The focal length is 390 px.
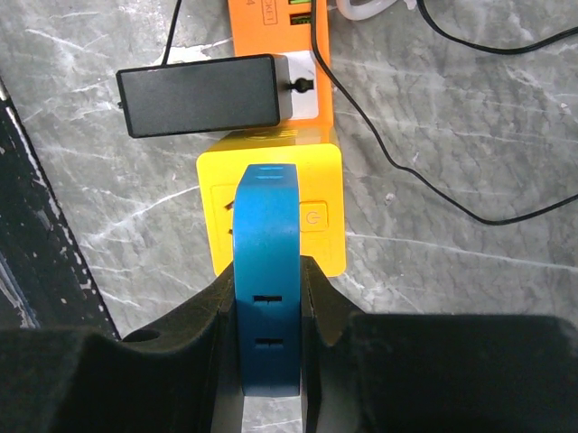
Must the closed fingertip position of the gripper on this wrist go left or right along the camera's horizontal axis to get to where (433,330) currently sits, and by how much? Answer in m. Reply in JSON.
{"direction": "right", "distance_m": 0.017}

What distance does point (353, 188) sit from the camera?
25.0cm

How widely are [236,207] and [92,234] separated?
222 millimetres

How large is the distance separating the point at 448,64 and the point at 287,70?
0.096 metres

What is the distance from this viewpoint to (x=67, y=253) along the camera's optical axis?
289 mm

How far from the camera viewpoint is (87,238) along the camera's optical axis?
28.3 centimetres

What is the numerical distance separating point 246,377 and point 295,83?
0.489 ft

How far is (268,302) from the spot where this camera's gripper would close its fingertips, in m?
0.049

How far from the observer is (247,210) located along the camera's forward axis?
10.0 centimetres

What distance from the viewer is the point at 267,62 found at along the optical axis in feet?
0.523

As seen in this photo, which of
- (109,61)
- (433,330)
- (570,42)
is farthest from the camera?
(109,61)

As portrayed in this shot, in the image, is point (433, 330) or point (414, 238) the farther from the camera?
point (414, 238)

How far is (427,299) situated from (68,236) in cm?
26.0

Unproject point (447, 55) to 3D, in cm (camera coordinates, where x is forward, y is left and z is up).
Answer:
(21.9, -9.0, 9.1)

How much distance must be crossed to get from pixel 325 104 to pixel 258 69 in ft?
0.177

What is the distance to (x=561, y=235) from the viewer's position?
0.246 meters

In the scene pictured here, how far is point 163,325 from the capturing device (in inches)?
3.25

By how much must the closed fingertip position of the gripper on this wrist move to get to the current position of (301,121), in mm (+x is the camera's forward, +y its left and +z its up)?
(59, -11, 69)

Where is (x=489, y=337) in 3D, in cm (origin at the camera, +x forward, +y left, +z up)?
(3.3, -1.7, -1.0)

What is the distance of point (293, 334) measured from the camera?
103 mm

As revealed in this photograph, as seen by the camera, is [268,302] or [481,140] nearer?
[268,302]

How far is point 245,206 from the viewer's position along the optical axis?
0.329ft

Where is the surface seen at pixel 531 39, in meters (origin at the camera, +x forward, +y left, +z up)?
(0.212, -0.133, 0.098)

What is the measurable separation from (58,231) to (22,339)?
0.289 meters

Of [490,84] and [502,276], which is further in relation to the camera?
[502,276]

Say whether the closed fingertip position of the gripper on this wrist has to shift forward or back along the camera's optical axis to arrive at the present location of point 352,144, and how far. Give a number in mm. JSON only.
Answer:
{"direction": "forward", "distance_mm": 92}

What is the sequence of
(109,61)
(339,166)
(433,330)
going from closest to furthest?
(433,330) → (339,166) → (109,61)
